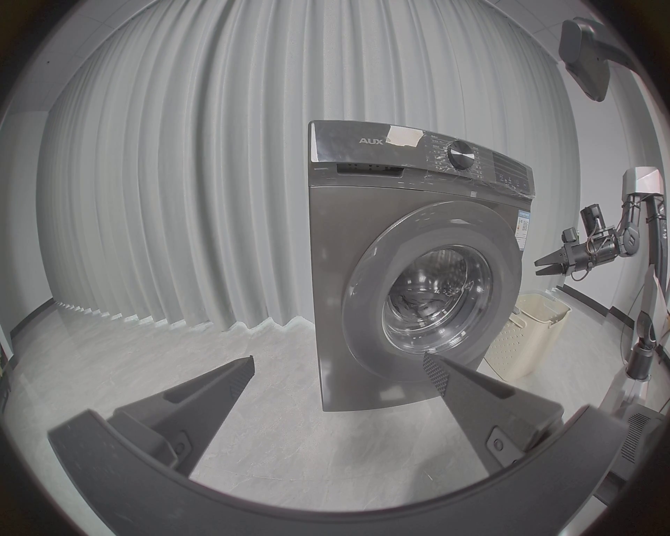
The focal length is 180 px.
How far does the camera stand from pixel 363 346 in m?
0.39

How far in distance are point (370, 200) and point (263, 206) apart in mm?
618

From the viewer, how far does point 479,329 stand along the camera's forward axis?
443 mm

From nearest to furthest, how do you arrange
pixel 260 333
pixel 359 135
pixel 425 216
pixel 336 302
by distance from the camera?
pixel 359 135
pixel 425 216
pixel 336 302
pixel 260 333

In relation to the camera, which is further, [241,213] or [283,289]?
[283,289]

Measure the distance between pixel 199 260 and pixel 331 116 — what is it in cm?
94.8

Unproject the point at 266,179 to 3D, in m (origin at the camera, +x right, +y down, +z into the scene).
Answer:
(-0.303, -0.396, 0.734)

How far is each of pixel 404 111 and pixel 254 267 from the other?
3.628 ft

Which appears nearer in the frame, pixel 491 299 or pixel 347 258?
pixel 347 258

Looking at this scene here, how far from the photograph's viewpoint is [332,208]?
1.031 ft

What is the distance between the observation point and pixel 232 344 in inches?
34.16

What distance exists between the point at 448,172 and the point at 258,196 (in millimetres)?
757

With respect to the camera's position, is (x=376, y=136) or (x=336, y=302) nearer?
(x=376, y=136)

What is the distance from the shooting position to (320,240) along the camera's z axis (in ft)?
1.10

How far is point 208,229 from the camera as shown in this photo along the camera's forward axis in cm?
79.3

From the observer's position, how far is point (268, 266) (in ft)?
2.89

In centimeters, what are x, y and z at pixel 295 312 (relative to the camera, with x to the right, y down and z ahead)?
(-22.9, 26.6, 104.1)

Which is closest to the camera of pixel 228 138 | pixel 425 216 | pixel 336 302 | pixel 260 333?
pixel 425 216

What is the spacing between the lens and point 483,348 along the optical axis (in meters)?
0.48

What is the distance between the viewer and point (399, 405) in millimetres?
550

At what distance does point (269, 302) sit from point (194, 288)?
0.47m

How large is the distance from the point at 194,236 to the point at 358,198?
86.4 cm

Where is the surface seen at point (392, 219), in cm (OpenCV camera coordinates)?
(10.8, -9.1, 32.5)
